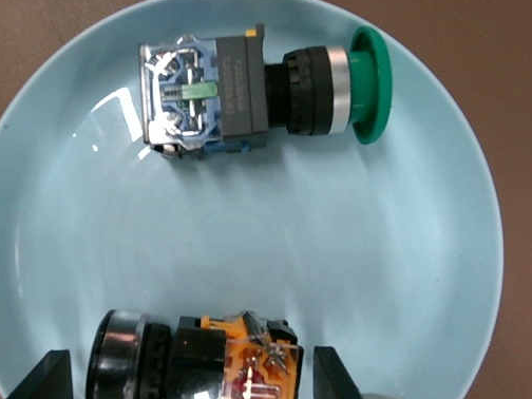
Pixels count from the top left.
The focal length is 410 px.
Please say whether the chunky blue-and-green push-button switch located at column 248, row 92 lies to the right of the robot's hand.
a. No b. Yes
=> b. Yes
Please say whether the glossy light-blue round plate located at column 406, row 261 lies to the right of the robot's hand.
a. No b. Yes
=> b. Yes
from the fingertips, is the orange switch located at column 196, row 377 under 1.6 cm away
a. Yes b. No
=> b. No
